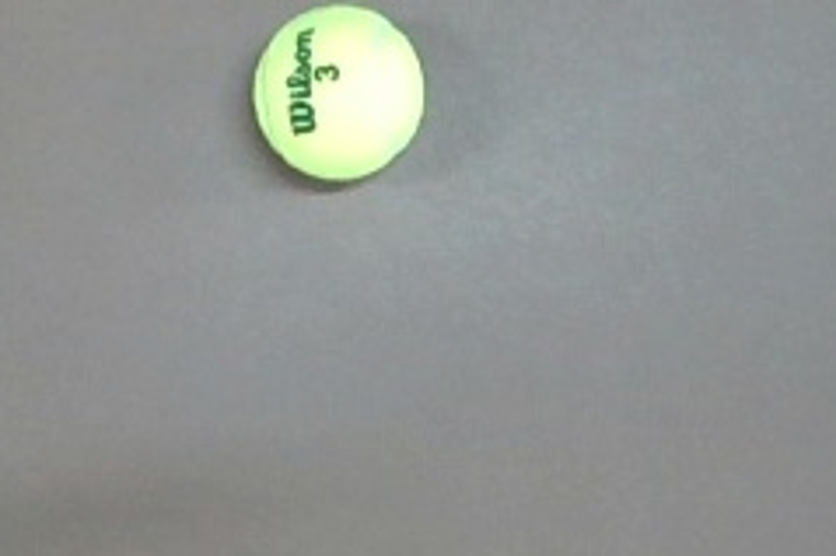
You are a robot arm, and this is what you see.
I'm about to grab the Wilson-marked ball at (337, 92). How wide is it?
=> 67mm
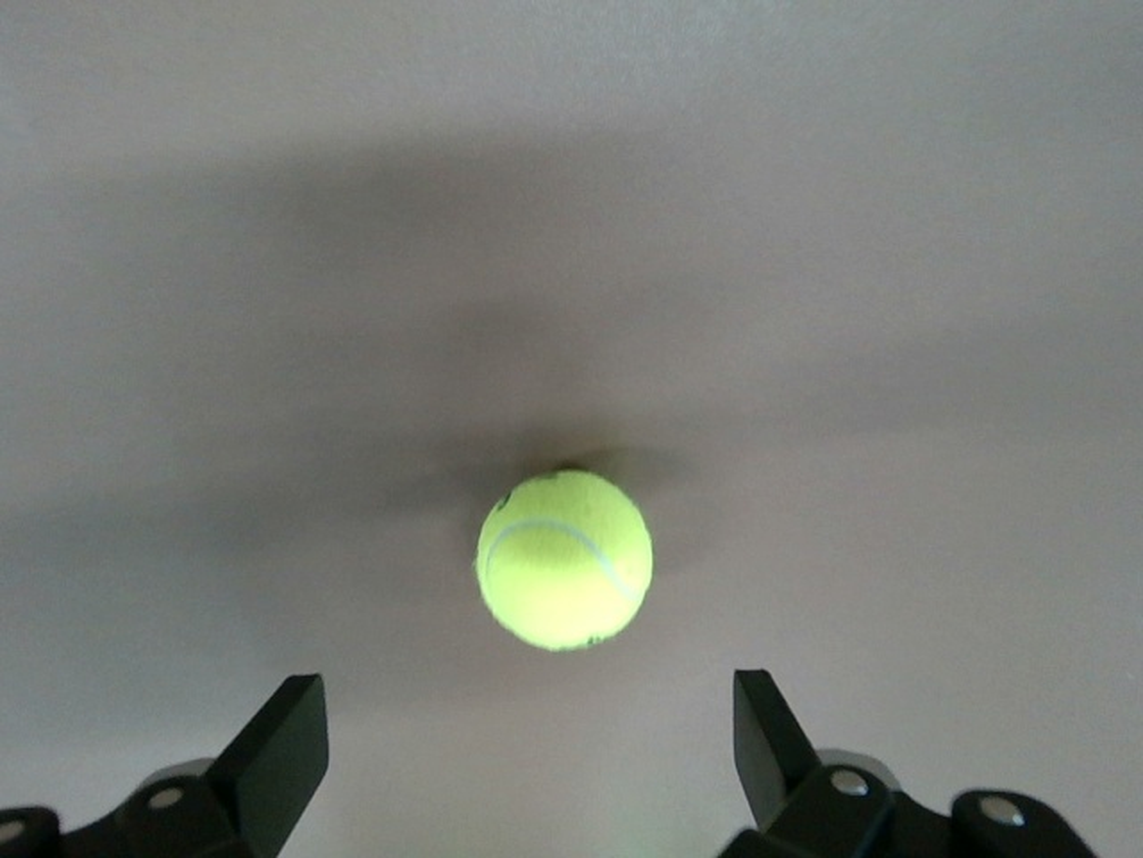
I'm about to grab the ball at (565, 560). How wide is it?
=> 69mm
